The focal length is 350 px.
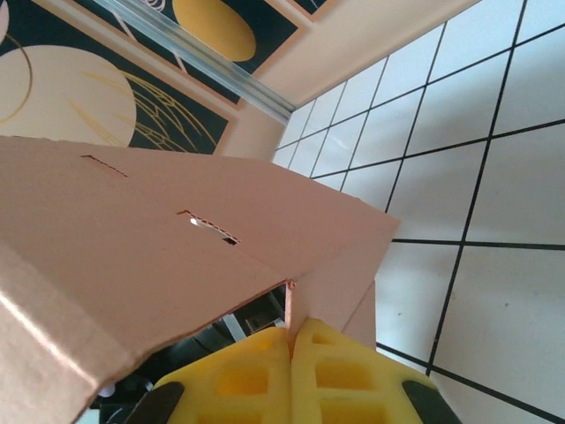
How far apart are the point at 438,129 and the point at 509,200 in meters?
0.129

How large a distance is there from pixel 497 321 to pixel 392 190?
0.598 feet

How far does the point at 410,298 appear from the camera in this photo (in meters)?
0.302

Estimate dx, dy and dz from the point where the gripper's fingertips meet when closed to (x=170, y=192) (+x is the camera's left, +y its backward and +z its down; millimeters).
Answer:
(37, -17, -42)

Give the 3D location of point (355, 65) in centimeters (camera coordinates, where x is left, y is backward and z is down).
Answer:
(-13.1, -62.1, -26.8)

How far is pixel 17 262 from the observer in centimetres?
5.7

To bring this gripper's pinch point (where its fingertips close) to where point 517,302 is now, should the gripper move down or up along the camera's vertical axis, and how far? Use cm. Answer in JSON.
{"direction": "down", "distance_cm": 2.3}

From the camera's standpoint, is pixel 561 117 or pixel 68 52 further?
pixel 68 52

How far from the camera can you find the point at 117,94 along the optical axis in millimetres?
703

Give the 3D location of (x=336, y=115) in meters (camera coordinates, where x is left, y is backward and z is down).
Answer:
(-0.092, -0.589, -0.170)

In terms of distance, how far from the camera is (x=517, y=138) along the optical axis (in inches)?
11.09

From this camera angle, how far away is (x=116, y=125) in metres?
0.701

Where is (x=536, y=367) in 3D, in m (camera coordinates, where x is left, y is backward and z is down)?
(-0.151, -0.206, 0.090)

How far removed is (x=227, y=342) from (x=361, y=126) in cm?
36.9

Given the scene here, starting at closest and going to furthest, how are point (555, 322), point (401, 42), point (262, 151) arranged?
1. point (555, 322)
2. point (401, 42)
3. point (262, 151)

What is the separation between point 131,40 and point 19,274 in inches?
31.60

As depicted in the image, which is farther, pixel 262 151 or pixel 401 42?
pixel 262 151

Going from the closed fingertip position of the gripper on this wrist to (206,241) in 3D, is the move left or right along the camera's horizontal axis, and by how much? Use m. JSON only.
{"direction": "left", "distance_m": 0.020}

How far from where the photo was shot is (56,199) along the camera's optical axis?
82mm

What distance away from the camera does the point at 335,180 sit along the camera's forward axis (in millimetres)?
498

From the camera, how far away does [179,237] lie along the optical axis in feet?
0.269

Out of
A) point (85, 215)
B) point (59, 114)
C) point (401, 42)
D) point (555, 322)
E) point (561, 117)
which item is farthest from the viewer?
point (59, 114)

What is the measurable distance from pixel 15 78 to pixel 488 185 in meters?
0.773

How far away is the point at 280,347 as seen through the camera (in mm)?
77

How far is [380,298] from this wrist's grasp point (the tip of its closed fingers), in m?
0.259

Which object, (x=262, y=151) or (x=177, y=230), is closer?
(x=177, y=230)

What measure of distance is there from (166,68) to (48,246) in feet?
2.560
